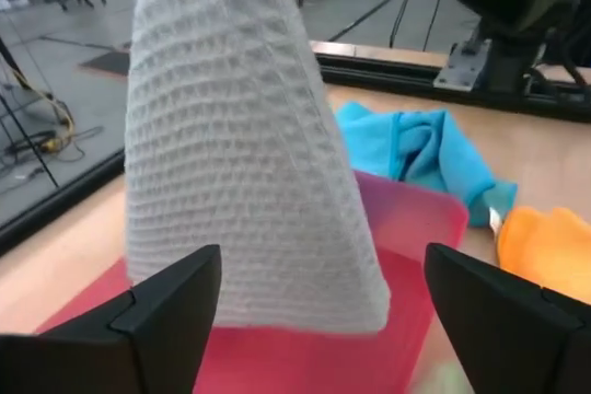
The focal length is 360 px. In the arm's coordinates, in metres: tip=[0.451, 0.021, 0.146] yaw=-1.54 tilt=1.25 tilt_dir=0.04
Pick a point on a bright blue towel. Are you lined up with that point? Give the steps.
Bright blue towel: at (410, 147)
Going straight down, the gripper lands: below the picture
Offset right in the picture ≈ 0.103 m
Offset up in the picture ≈ 0.238 m
Picture right, in the arm's axes = (cos(yaw), sin(yaw)) = (cos(-1.54), sin(-1.54)) = (0.031, -1.000)
Picture up, in the arm's axes = (-sin(yaw), cos(yaw)) = (1.000, 0.031)
Move = offset right × picture right + offset up × picture up = 0.103 × (0.031, -1.000) + 0.238 × (1.000, 0.031) = (0.241, -0.096) m
Target = tip + move = (0.451, 0.021) + (0.241, -0.096) = (0.692, -0.075) m
Length of the move = √(0.241² + (-0.096)²) = 0.259 m
Lined up (within 0.02 m)? 0.259 ≥ 0.02, so no
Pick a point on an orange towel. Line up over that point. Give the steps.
Orange towel: at (554, 251)
Going straight down, the gripper lands: below the picture
Offset right in the picture ≈ 0.172 m
Offset up in the picture ≈ 0.102 m
Picture right, in the arm's axes = (cos(yaw), sin(yaw)) = (cos(-1.54), sin(-1.54)) = (0.031, -1.000)
Picture up, in the arm's axes = (-sin(yaw), cos(yaw)) = (1.000, 0.031)
Move = offset right × picture right + offset up × picture up = 0.172 × (0.031, -1.000) + 0.102 × (1.000, 0.031) = (0.107, -0.169) m
Target = tip + move = (0.451, 0.021) + (0.107, -0.169) = (0.558, -0.148) m
Length of the move = √(0.107² + (-0.169)²) = 0.200 m
Already lined up (within 0.02 m)? 0.200 ≥ 0.02, so no
